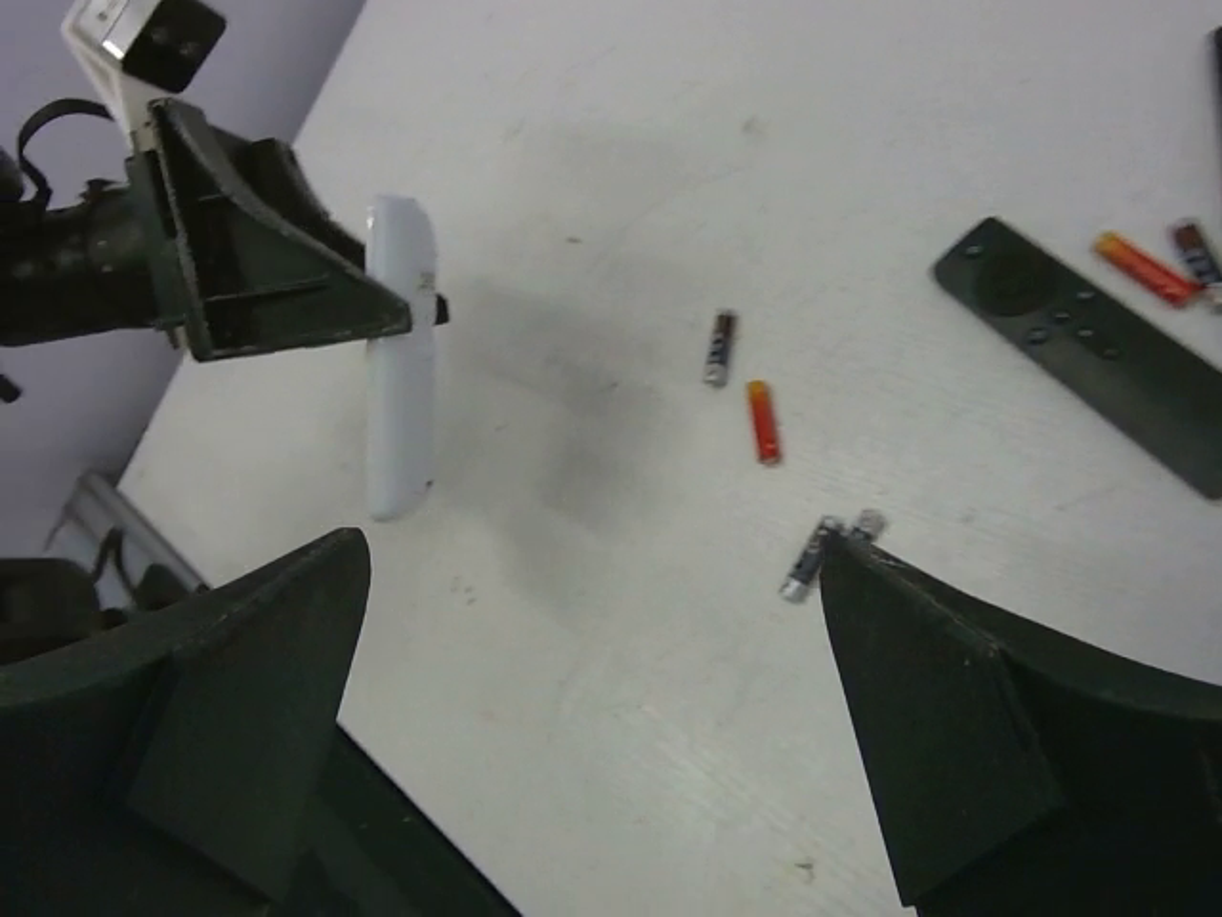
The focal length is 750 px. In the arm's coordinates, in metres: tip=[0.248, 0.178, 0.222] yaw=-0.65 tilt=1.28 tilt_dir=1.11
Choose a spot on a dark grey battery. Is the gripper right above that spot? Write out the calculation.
Dark grey battery: at (799, 581)
Spot straight below the gripper: (862, 651)
Error right in the picture ≈ -0.025 m
Error up in the picture ≈ 0.033 m
Picture right, in the arm's axes = (cos(yaw), sin(yaw)) = (cos(-0.65), sin(-0.65)) = (0.796, -0.605)
Picture up, in the arm's axes = (-sin(yaw), cos(yaw)) = (0.605, 0.796)
Move = error right × picture right + error up × picture up = -0.025 × (0.796, -0.605) + 0.033 × (0.605, 0.796) = (0.000, 0.041) m
New position = tip + move = (0.248, 0.178) + (0.000, 0.041) = (0.248, 0.219) m
Distance to move = √(0.000² + 0.041²) = 0.041 m
Lined up (within 0.02 m)? 0.041 ≥ 0.02, so no
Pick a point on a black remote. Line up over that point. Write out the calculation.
Black remote: at (1142, 381)
Spot straight below the gripper: (862, 651)
Error right in the picture ≈ 0.121 m
Error up in the picture ≈ 0.095 m
Picture right, in the arm's axes = (cos(yaw), sin(yaw)) = (cos(-0.65), sin(-0.65)) = (0.796, -0.605)
Picture up, in the arm's axes = (-sin(yaw), cos(yaw)) = (0.605, 0.796)
Move = error right × picture right + error up × picture up = 0.121 × (0.796, -0.605) + 0.095 × (0.605, 0.796) = (0.154, 0.002) m
New position = tip + move = (0.248, 0.178) + (0.154, 0.002) = (0.402, 0.180) m
Distance to move = √(0.154² + 0.002²) = 0.154 m
Lined up already (within 0.02 m)? 0.154 ≥ 0.02, so no
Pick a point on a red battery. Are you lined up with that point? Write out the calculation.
Red battery: at (1177, 291)
Spot straight below the gripper: (862, 651)
Error right in the picture ≈ 0.141 m
Error up in the picture ≈ 0.131 m
Picture right, in the arm's axes = (cos(yaw), sin(yaw)) = (cos(-0.65), sin(-0.65)) = (0.796, -0.605)
Picture up, in the arm's axes = (-sin(yaw), cos(yaw)) = (0.605, 0.796)
Move = error right × picture right + error up × picture up = 0.141 × (0.796, -0.605) + 0.131 × (0.605, 0.796) = (0.191, 0.019) m
New position = tip + move = (0.248, 0.178) + (0.191, 0.019) = (0.439, 0.197) m
Distance to move = √(0.191² + 0.019²) = 0.192 m
Lined up (within 0.02 m)? 0.192 ≥ 0.02, so no
